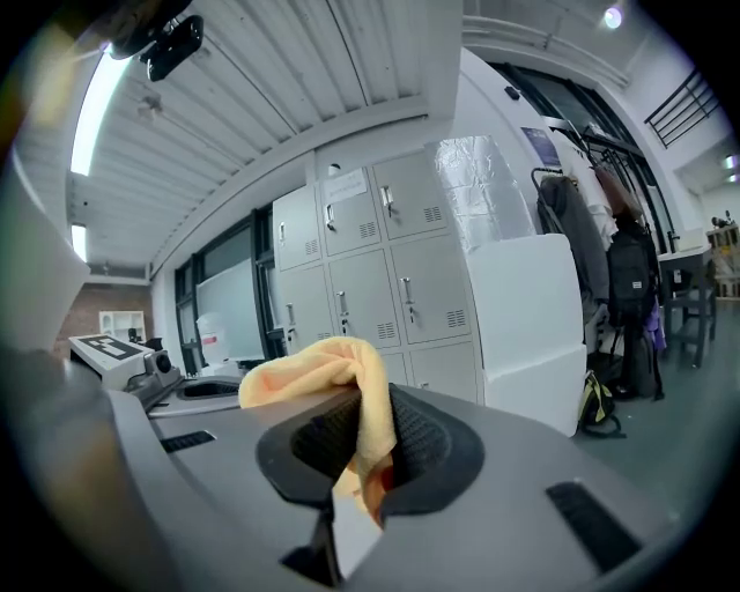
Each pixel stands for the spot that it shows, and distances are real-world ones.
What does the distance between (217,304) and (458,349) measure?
3.08 metres

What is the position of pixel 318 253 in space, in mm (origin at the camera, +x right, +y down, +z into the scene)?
(-270, -214, 825)

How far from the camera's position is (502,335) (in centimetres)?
58.4

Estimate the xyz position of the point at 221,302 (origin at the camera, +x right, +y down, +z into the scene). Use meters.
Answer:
(-2.249, 0.074, 2.113)

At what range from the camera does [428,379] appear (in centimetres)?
69.9

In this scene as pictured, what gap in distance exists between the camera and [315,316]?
827 millimetres

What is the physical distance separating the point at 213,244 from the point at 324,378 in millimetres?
3482

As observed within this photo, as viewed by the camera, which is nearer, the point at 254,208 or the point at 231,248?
the point at 254,208

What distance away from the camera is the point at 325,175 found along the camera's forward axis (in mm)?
1374

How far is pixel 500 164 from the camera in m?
0.69

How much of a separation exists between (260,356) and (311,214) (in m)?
1.90

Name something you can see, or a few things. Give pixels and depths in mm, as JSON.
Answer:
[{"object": "cloth", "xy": [319, 368], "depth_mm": 105}]

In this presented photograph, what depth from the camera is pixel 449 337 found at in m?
0.68

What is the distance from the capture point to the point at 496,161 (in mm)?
690

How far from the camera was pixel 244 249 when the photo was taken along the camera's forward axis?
6.727 ft

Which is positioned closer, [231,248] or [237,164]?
[237,164]

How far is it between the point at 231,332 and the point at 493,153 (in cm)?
324.0
